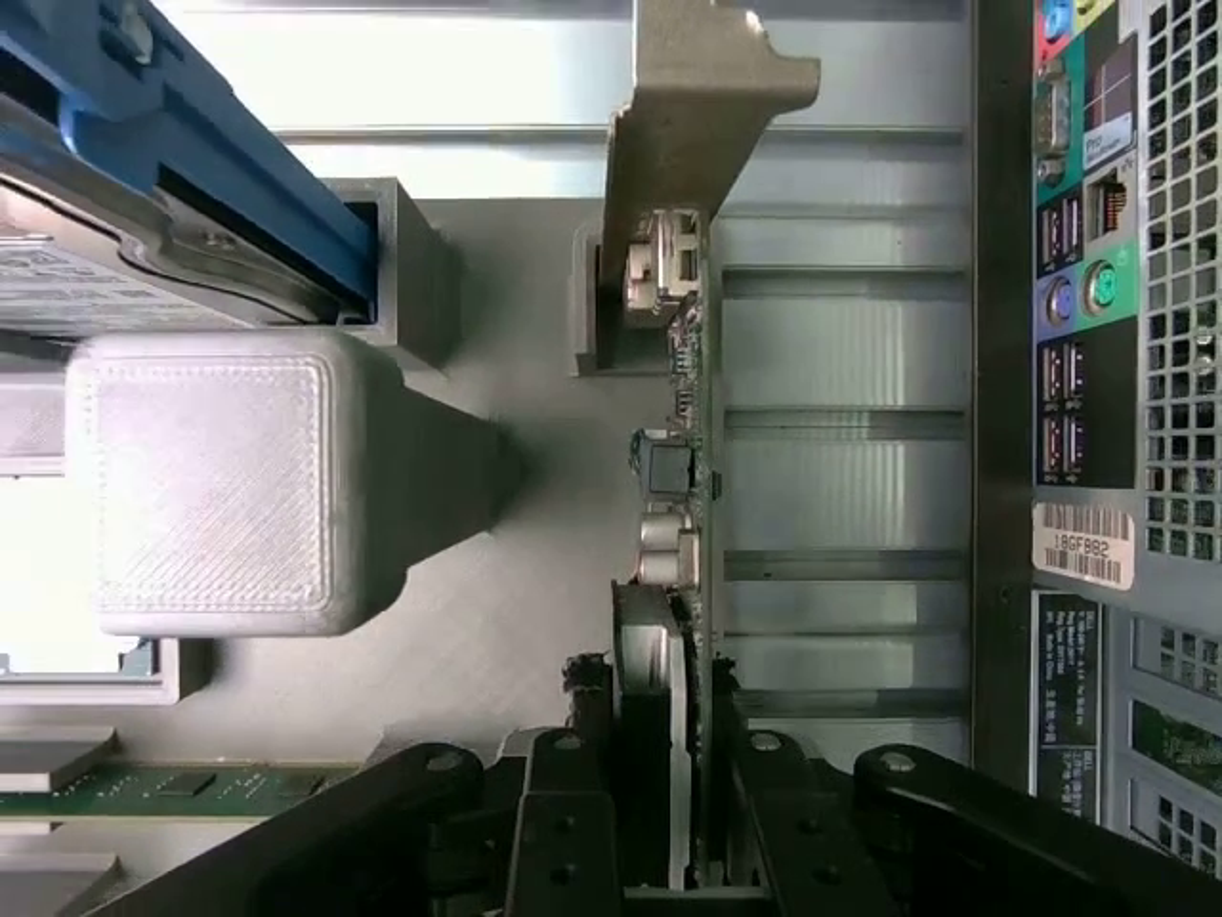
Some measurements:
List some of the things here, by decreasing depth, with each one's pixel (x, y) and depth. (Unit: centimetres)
- computer tower: [1098, 570]; 17.0 cm
- white plastic box: [287, 482]; 6.7 cm

